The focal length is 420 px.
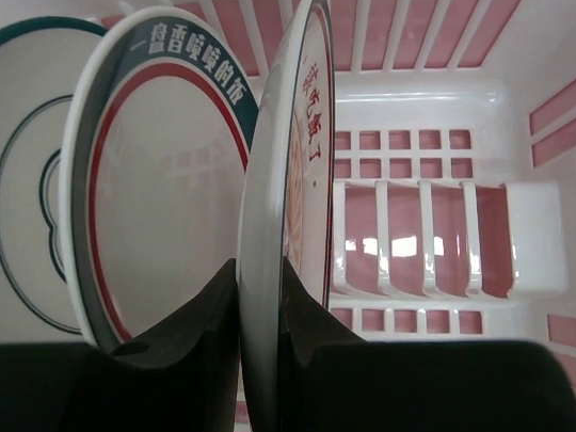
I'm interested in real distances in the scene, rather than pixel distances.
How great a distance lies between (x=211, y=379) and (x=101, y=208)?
0.274 feet

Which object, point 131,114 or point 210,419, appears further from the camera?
point 131,114

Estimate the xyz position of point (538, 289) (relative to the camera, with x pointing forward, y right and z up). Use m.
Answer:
(0.220, 0.129, -0.038)

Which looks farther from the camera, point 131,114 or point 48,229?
point 48,229

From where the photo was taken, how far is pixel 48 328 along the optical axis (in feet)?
0.564

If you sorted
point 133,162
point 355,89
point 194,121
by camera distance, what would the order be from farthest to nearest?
1. point 355,89
2. point 194,121
3. point 133,162

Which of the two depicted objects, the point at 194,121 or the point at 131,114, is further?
the point at 194,121

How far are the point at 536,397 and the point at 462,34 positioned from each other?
0.246m

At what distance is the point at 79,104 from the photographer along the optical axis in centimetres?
11.7

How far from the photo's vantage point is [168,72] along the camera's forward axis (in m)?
0.178

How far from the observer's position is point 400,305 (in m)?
0.264

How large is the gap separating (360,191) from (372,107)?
6.5 centimetres

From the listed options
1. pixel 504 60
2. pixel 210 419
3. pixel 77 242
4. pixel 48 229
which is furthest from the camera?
pixel 504 60

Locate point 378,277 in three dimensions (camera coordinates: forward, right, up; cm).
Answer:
(25.2, 5.3, -3.7)

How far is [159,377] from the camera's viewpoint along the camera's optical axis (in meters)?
0.044

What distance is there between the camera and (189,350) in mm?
70

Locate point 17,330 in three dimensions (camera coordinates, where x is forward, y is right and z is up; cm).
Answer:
(15.6, -10.3, -4.3)

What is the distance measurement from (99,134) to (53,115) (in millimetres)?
65

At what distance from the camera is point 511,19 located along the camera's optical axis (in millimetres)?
220

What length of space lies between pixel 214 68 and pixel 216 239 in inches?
3.42

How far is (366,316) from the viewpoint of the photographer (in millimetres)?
266

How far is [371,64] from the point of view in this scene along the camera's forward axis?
0.871 feet

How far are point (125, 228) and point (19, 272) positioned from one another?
0.055 m
